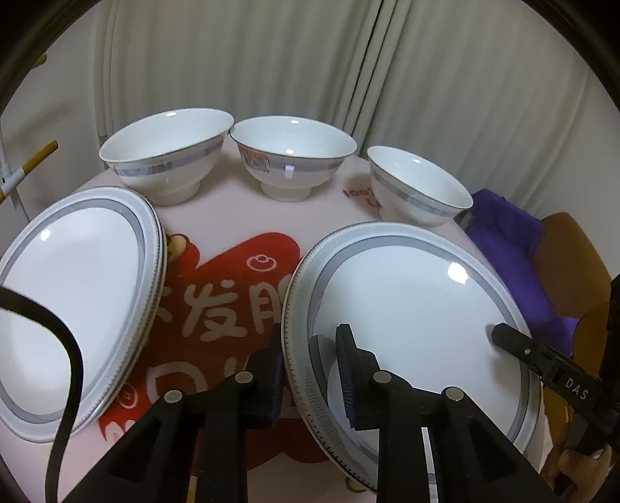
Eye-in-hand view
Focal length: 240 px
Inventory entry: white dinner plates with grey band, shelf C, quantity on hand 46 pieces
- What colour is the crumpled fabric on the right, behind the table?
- The crumpled fabric is purple.
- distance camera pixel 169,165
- Around 0.159 m.
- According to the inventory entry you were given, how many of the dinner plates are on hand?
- 46 pieces
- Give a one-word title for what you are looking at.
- Tableware
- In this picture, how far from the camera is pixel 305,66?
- Around 0.695 m.
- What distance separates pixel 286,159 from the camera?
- Around 0.178 m.
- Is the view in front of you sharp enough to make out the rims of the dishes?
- Yes, the image is reasonably sharp and the rims are clear.
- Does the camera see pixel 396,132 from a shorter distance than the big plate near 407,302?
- No.
